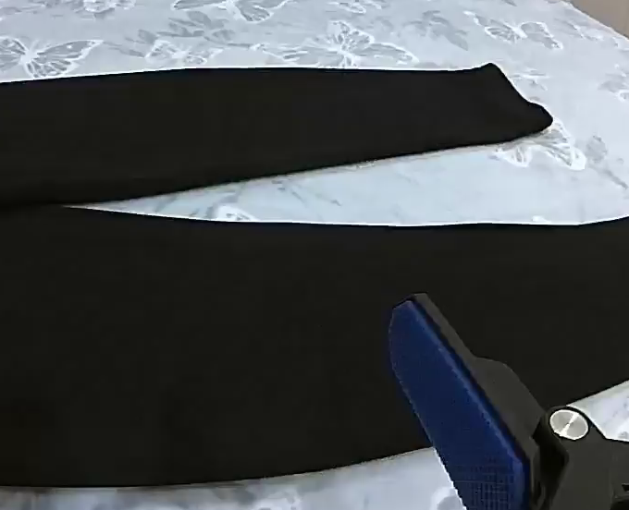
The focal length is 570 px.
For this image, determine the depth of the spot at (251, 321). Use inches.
Its depth is about 11.6 inches.

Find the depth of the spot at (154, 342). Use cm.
Its depth is about 27.5 centimetres.

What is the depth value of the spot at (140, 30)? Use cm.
Roughly 57.8 centimetres from the viewpoint.

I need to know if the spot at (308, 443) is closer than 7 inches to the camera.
No

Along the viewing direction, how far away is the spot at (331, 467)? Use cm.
Close to 24.6 centimetres.

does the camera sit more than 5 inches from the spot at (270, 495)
Yes

